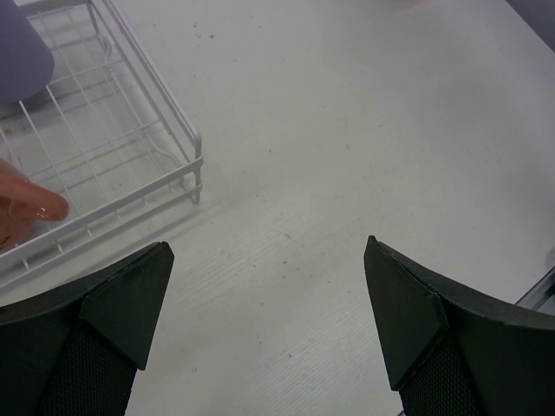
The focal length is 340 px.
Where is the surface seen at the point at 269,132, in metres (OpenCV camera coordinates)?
(-0.017, -0.096, 0.412)

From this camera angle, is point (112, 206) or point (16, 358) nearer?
point (16, 358)

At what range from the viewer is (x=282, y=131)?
1.365 ft

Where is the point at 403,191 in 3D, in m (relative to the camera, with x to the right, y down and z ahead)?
(0.151, -0.025, 0.423)

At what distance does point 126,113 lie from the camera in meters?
0.38

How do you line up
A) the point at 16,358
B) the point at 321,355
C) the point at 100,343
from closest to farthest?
1. the point at 16,358
2. the point at 100,343
3. the point at 321,355

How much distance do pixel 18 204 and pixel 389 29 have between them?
528mm

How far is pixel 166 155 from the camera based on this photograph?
0.38 metres

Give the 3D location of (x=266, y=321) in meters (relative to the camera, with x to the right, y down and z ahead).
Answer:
(-0.016, 0.111, 0.338)

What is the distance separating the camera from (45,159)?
348mm

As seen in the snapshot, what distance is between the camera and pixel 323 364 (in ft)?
1.10

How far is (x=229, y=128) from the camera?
40.3cm

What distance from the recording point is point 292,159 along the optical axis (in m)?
0.41

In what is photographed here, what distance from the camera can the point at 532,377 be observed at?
0.170 feet

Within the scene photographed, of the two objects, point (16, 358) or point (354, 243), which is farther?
point (354, 243)

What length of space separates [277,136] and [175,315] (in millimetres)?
232

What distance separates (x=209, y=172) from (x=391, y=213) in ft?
0.72

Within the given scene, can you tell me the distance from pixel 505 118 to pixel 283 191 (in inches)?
14.68

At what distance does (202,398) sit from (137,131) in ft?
0.93

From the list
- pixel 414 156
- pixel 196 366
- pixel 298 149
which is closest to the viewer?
pixel 196 366

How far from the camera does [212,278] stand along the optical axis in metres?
0.34

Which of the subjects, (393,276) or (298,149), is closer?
(393,276)

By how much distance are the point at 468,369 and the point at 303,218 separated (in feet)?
1.05
